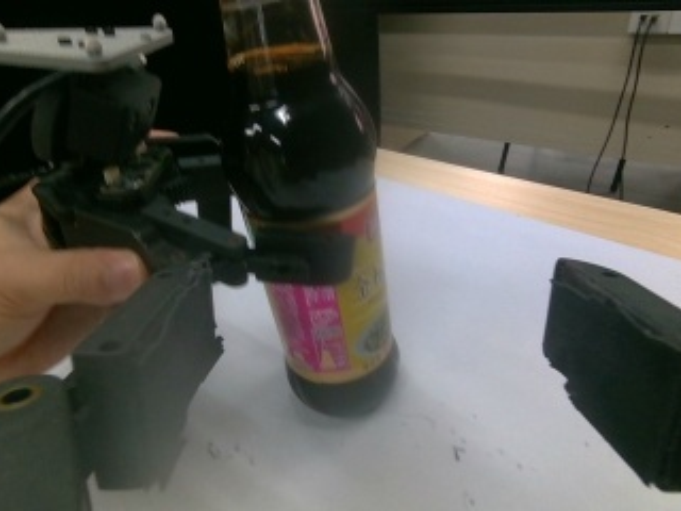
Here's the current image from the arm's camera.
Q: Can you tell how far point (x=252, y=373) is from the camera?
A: 0.29m
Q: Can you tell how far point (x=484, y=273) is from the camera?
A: 0.35m
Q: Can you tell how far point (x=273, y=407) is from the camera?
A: 0.27m
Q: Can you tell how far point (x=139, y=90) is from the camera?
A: 0.18m
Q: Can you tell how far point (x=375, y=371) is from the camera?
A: 0.24m
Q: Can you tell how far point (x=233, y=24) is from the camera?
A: 0.16m
